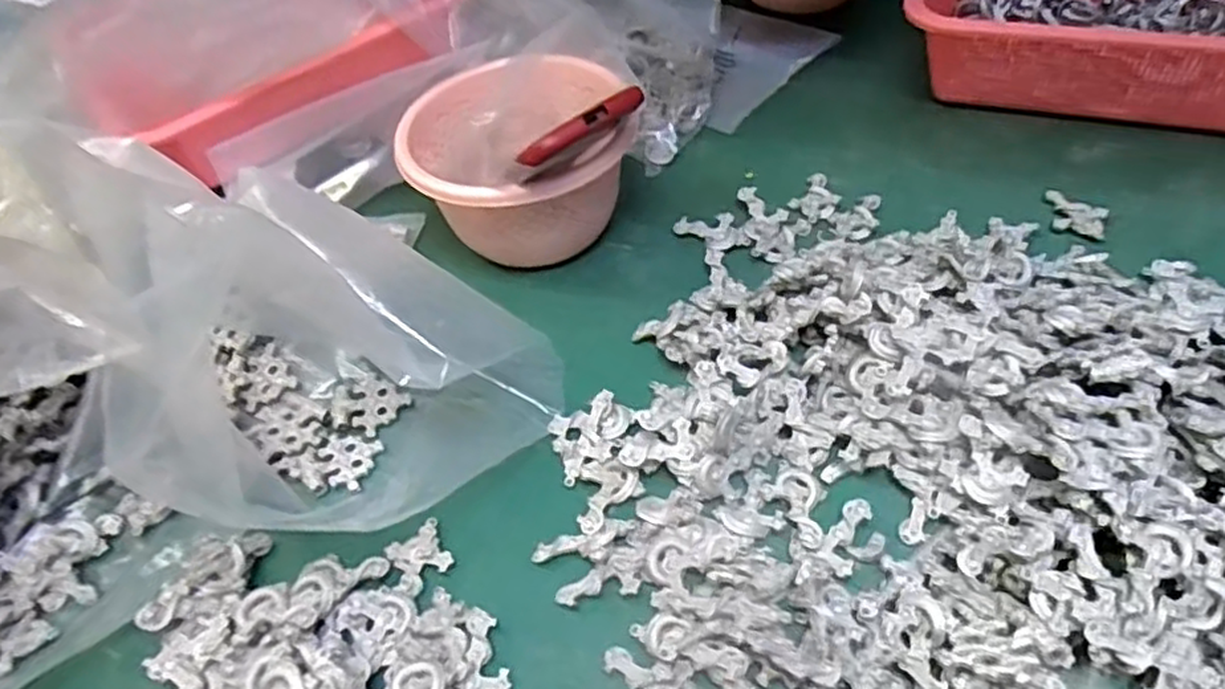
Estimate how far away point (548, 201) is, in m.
0.471
